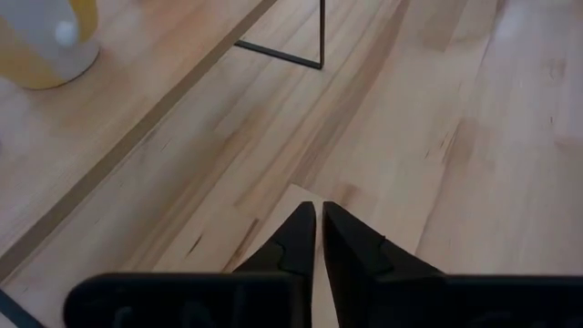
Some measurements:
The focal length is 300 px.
Are my finger tips less than 12 cm off from the mug located at (49, 50)?
Answer:
nope
